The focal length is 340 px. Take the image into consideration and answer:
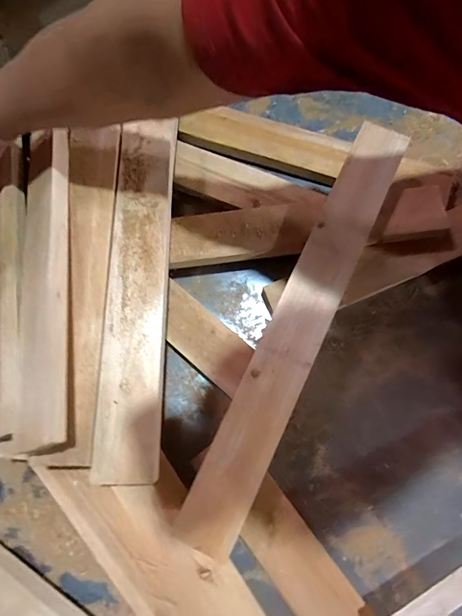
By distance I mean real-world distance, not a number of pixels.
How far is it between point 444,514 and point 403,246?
0.988ft

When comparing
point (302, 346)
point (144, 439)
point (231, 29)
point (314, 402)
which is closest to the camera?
point (231, 29)

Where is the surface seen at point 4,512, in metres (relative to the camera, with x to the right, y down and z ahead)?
(-0.249, 0.225, 0.374)

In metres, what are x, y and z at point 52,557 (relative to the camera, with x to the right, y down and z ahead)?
(-0.190, 0.266, 0.363)

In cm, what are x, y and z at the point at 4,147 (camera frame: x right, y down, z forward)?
(-25.7, -18.3, 38.7)

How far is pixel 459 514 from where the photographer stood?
36.4 cm

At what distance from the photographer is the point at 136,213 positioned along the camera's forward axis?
38.5cm

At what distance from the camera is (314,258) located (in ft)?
1.230

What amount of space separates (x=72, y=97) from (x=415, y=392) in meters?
0.468

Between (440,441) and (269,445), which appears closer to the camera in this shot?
(269,445)

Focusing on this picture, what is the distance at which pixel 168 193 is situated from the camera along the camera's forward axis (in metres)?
0.391

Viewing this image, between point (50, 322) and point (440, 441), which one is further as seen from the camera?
point (440, 441)

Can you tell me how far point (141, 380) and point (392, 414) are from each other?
28.5 centimetres

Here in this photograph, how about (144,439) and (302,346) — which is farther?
(302,346)

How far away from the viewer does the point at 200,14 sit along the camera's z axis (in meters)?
0.213

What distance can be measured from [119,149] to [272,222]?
0.666 ft

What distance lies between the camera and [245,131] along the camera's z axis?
1.548 ft

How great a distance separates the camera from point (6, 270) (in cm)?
38.1

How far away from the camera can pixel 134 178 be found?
0.392 metres

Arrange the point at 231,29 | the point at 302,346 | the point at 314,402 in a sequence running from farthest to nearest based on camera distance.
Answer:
the point at 314,402
the point at 302,346
the point at 231,29

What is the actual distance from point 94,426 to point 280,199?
0.335m

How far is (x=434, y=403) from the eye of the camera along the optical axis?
394mm

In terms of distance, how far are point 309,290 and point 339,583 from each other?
0.963 feet
